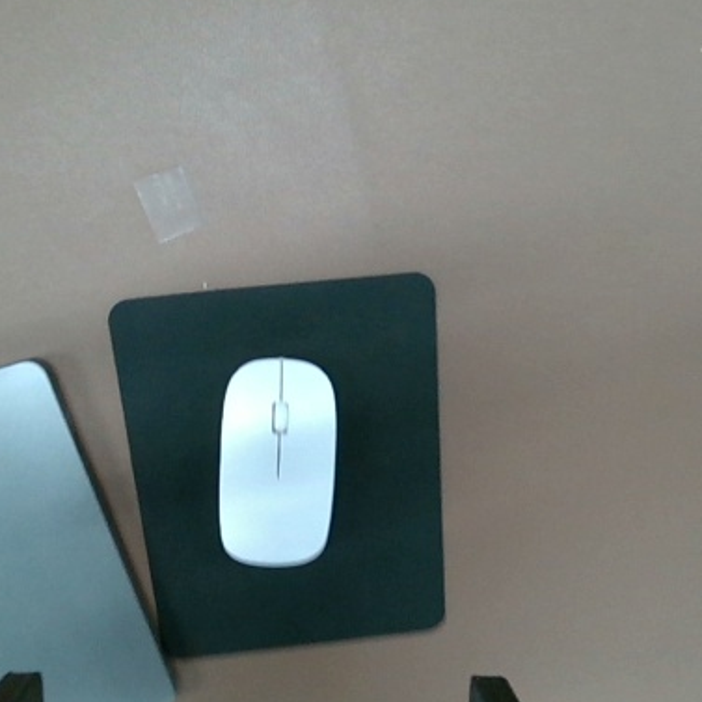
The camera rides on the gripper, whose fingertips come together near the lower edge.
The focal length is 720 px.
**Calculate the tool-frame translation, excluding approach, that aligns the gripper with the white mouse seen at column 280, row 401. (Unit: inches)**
You'd move 0.1in to the left and 2.1in up.

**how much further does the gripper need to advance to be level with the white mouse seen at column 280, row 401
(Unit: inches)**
Close to 8.1in.

